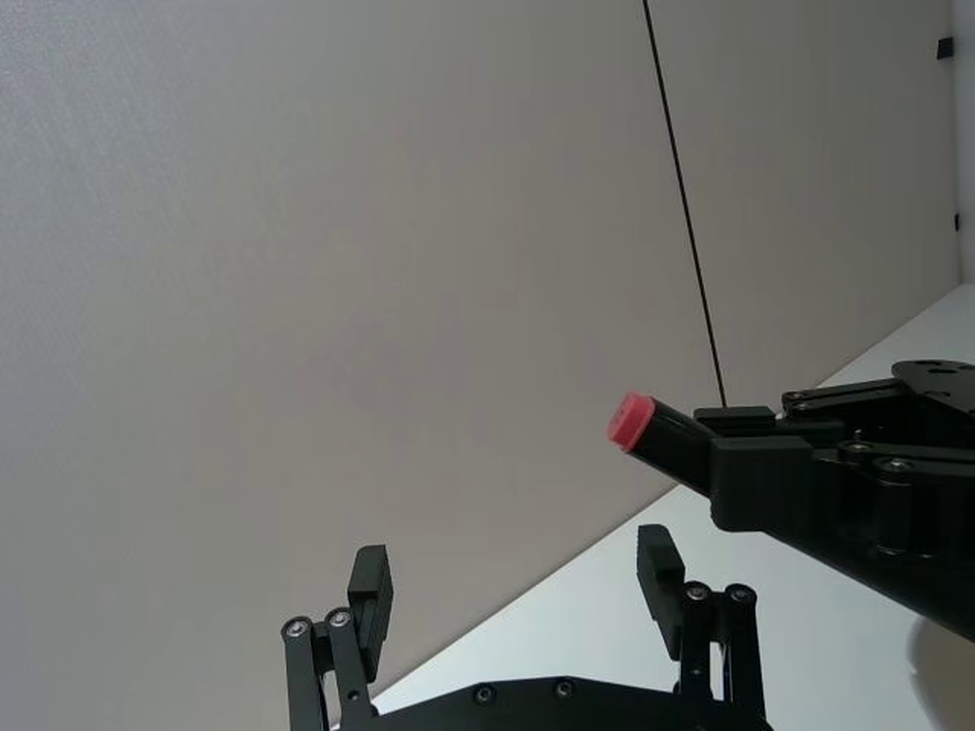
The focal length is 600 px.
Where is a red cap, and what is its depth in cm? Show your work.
Location: (637, 407)
Edges: (617, 442), (644, 396)
Apparent size = sqrt((644 - 617)^2 + (442 - 396)^2) = 53 px
Physical size: about 1.2 cm
Depth = focal length * physical size / apparent size = 600 * 1.2 / 53 = 13.6 cm
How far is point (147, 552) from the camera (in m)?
0.296
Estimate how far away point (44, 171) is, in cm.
26.0
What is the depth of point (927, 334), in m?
0.602
